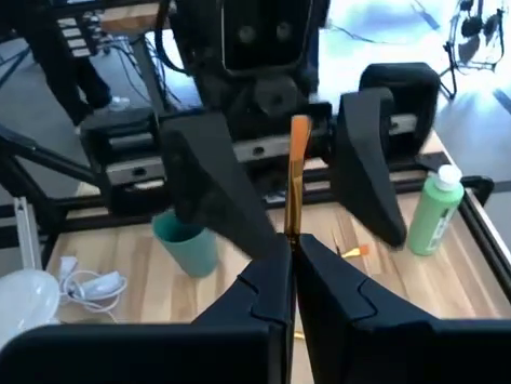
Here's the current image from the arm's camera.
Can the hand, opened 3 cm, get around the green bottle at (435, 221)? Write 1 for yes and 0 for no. 0
